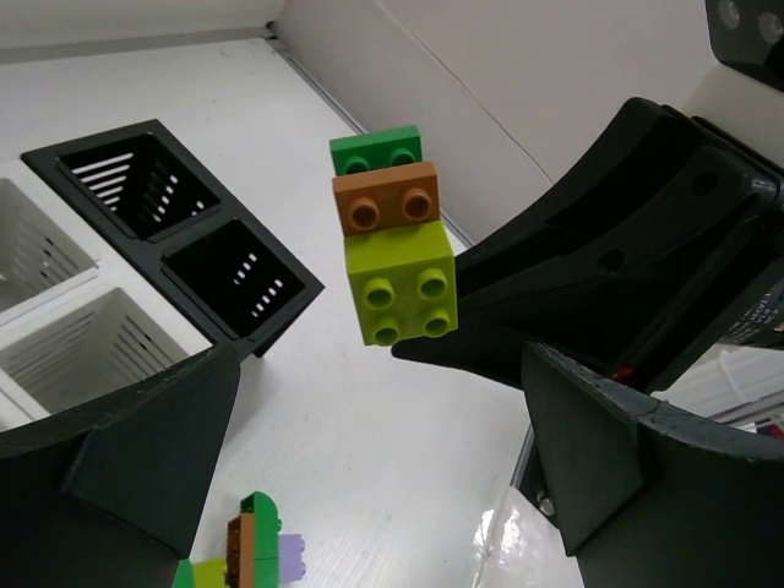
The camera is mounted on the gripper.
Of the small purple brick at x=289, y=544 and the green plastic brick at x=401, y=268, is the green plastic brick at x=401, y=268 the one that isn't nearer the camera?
no

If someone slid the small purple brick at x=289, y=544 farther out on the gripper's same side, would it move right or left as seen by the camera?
left

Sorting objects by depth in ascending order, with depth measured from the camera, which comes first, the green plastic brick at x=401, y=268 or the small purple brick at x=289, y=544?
the green plastic brick

